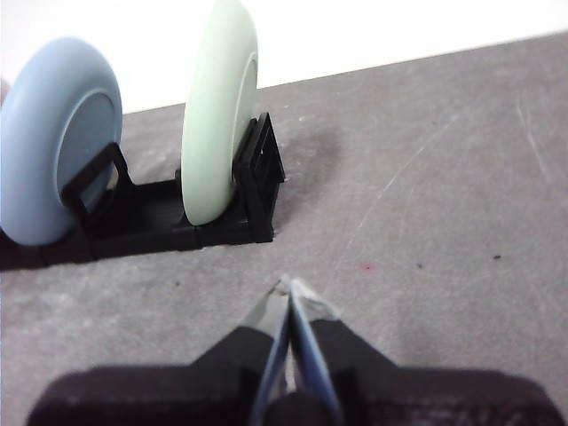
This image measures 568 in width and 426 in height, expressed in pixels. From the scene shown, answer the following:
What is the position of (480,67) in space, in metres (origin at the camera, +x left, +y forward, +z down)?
(-0.282, 0.601, -0.216)

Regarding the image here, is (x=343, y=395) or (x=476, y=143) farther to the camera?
(x=476, y=143)

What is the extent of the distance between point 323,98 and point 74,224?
16.03 inches

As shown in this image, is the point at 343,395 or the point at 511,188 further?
the point at 511,188

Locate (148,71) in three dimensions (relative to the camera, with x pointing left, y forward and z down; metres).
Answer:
(0.267, 0.753, -0.263)

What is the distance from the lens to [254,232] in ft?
1.168

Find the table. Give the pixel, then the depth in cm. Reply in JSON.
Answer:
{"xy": [426, 204], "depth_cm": 35.3}

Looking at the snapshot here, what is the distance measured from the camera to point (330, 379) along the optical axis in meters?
0.074

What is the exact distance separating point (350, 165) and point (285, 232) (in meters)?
0.124

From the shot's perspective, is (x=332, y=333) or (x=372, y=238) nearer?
(x=332, y=333)

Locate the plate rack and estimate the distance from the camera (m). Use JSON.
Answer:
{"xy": [161, 217], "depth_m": 0.427}

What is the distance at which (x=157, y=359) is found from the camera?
0.275 metres

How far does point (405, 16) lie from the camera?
675 mm

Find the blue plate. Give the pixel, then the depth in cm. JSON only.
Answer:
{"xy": [56, 143], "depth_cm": 32.3}

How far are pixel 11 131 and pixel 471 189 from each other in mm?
371

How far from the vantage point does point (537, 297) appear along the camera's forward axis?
253 mm

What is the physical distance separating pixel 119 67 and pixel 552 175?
2.361 ft

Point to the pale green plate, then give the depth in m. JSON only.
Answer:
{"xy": [215, 110], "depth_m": 0.277}

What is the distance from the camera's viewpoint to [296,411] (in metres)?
0.127

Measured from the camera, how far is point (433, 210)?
0.344 metres

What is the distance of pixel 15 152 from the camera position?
0.969 ft
